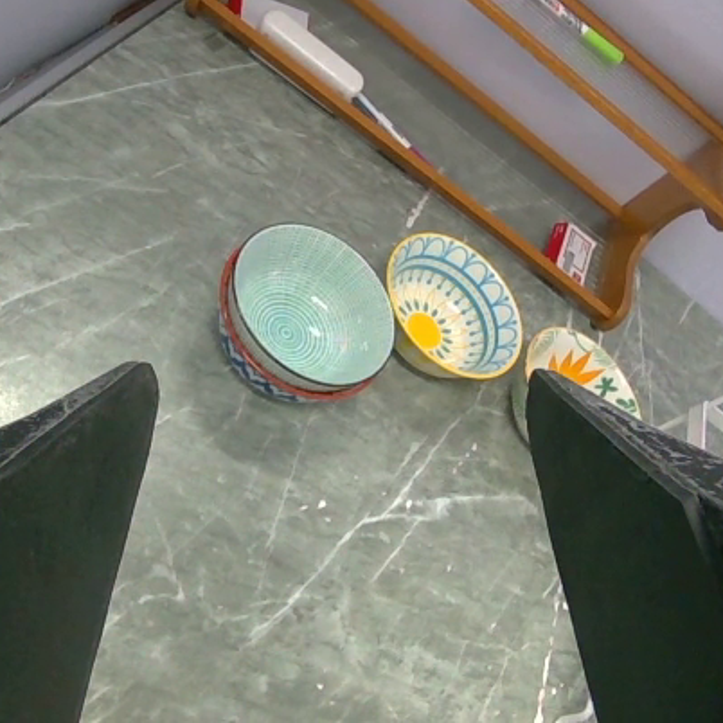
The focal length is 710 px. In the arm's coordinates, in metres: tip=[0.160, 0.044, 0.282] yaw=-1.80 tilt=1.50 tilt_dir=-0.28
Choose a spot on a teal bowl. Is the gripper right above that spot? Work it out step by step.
Teal bowl: pixel (313, 304)
Spot straight below the gripper: (56, 610)
Gap right in the image ≈ 0.107 m
Gap up in the image ≈ 0.191 m
Image right, in the arm's axes = (cos(yaw), sin(yaw)) = (cos(-1.80), sin(-1.80)) = (-0.227, -0.974)
Image up, in the arm's axes = (-sin(yaw), cos(yaw)) = (0.974, -0.227)
Move = gap right * image right + gap up * image up = 0.107 * (-0.227, -0.974) + 0.191 * (0.974, -0.227) = (0.162, -0.148) m
Goal = tip + move = (0.160, 0.044) + (0.162, -0.148) = (0.322, -0.104) m
Length of the move = sqrt(0.162^2 + (-0.148)^2) = 0.219 m
Lined up (within 0.02 m)? 0.219 >= 0.02, so no
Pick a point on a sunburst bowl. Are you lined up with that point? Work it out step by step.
Sunburst bowl: pixel (457, 313)
Spot straight below the gripper: (56, 610)
Gap right in the image ≈ 0.251 m
Gap up in the image ≈ 0.249 m
Image right, in the arm's axes = (cos(yaw), sin(yaw)) = (cos(-1.80), sin(-1.80)) = (-0.227, -0.974)
Image up, in the arm's axes = (-sin(yaw), cos(yaw)) = (0.974, -0.227)
Move = gap right * image right + gap up * image up = 0.251 * (-0.227, -0.974) + 0.249 * (0.974, -0.227) = (0.186, -0.301) m
Goal = tip + move = (0.160, 0.044) + (0.186, -0.301) = (0.346, -0.257) m
Length of the move = sqrt(0.186^2 + (-0.301)^2) = 0.354 m
Lined up (within 0.02 m)? 0.354 >= 0.02, so no
